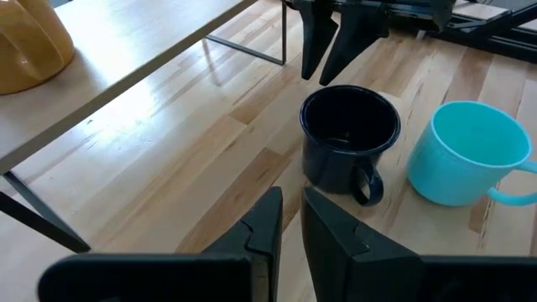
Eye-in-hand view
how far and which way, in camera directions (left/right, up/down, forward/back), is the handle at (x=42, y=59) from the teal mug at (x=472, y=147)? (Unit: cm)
Left by 40.8 cm; up by 6.5 cm; back by 10.2 cm
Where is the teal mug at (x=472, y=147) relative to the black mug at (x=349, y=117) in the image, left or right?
Right
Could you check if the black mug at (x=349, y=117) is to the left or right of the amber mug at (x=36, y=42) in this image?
Right
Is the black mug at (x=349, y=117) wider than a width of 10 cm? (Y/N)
N
